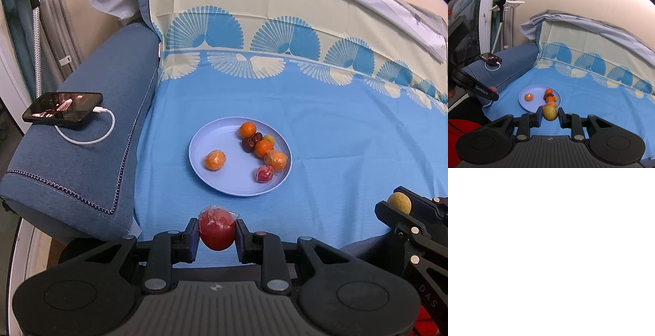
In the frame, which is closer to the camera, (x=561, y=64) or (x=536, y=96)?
(x=536, y=96)

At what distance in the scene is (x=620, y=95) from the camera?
546 mm

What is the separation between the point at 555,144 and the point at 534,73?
647 millimetres

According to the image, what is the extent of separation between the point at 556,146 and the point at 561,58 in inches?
30.83

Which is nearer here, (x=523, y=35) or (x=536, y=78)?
(x=536, y=78)

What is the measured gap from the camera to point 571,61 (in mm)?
767

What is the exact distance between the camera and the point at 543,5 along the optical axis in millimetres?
758

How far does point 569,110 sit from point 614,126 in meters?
0.368

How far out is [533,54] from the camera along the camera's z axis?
723mm

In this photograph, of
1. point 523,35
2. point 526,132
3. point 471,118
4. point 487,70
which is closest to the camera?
point 526,132

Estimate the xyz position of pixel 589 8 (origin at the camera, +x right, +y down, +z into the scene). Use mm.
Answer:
(360, -734, 629)

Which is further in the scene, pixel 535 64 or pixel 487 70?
pixel 535 64

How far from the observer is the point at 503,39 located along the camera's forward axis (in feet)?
2.855

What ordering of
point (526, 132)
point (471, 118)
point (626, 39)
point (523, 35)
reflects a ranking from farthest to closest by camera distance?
1. point (523, 35)
2. point (626, 39)
3. point (471, 118)
4. point (526, 132)

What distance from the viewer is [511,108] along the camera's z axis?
1.272ft

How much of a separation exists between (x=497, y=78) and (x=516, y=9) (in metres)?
1.024

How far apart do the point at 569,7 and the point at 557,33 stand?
0.350 metres

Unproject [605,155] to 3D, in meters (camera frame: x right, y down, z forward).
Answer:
(0.029, 0.037, 0.036)

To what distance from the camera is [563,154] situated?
0.138ft

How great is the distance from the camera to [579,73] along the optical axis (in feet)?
2.373

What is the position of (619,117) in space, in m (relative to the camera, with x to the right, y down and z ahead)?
(0.352, 0.160, 0.387)

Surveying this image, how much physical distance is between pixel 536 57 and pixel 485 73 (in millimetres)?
503

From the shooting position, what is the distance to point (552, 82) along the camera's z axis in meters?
0.607
